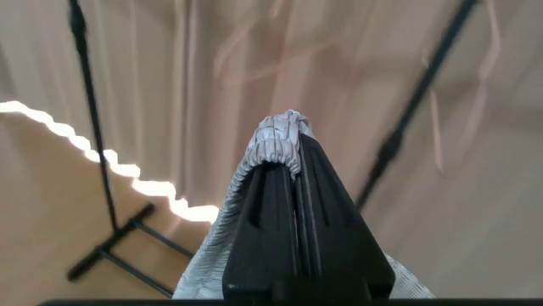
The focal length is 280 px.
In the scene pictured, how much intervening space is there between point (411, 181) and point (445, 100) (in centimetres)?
25.8

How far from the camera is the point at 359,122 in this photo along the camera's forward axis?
793 mm

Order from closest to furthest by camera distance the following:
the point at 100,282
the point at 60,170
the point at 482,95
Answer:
the point at 482,95, the point at 100,282, the point at 60,170

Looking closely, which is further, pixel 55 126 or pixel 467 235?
pixel 55 126

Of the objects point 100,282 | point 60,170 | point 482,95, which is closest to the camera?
point 482,95

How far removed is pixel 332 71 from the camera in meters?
0.746

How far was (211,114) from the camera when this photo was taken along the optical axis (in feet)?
3.122

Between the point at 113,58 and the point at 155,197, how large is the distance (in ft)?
1.941

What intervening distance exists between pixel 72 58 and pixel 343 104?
1018mm

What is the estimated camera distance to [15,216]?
1026 millimetres

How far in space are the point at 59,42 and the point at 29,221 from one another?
675mm

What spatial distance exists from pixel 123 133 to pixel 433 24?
1121 millimetres

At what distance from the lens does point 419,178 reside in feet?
2.670

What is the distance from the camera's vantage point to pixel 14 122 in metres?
1.359

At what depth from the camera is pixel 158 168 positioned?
1.175m

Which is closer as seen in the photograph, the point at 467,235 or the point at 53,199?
the point at 467,235

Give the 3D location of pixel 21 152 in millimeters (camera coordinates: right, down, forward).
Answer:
(-1127, -4, 1241)

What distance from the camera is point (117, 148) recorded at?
118.9 cm

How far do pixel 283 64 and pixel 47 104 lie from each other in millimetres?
1113

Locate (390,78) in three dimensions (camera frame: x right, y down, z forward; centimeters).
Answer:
(30.8, -19.1, 70.6)

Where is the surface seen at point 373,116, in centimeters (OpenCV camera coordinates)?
(28.9, -10.2, 77.2)

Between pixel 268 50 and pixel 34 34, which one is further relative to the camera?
pixel 34 34

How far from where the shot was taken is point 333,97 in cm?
78.1
